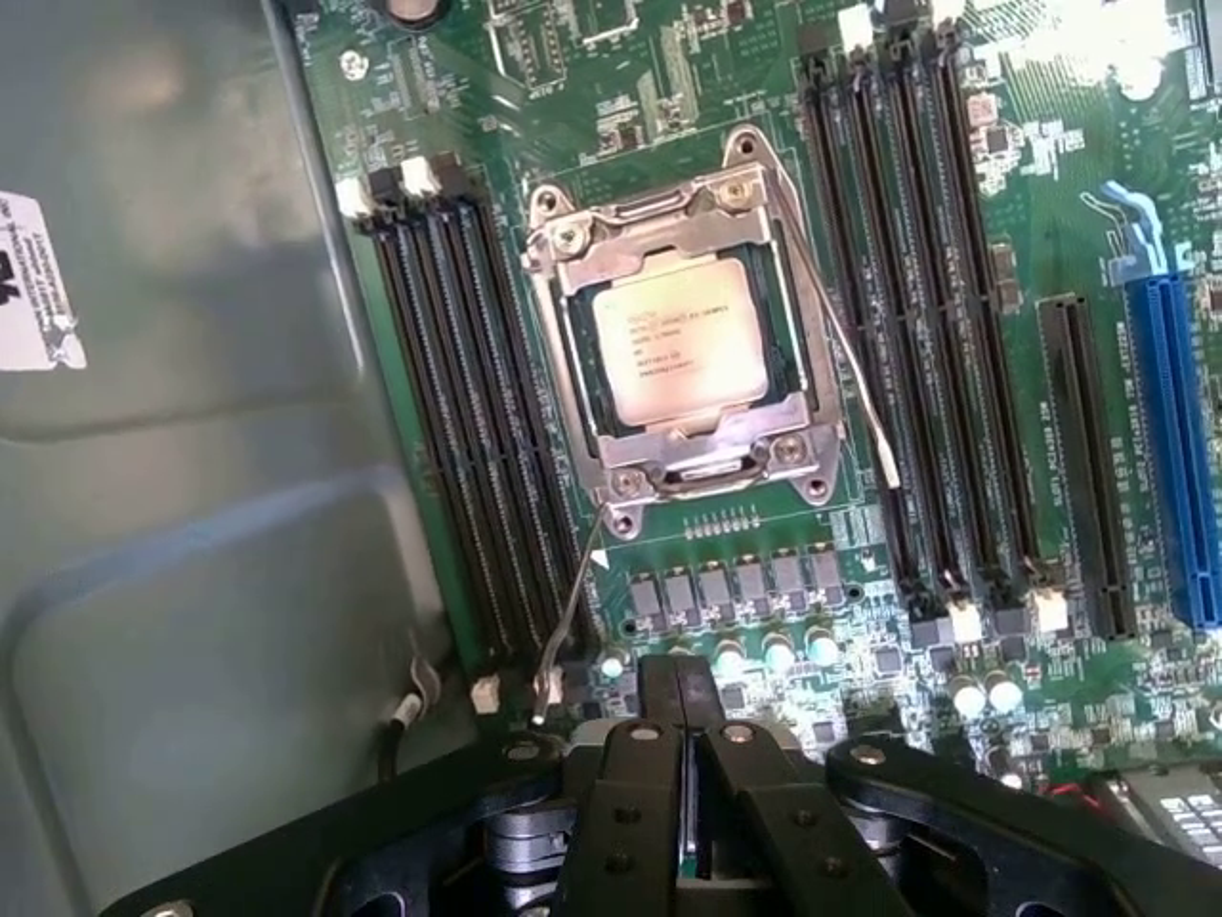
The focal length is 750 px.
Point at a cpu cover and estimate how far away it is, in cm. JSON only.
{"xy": [659, 209], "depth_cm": 19.8}
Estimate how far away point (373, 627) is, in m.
0.210
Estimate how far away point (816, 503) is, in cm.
20.8
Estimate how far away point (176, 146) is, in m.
0.166
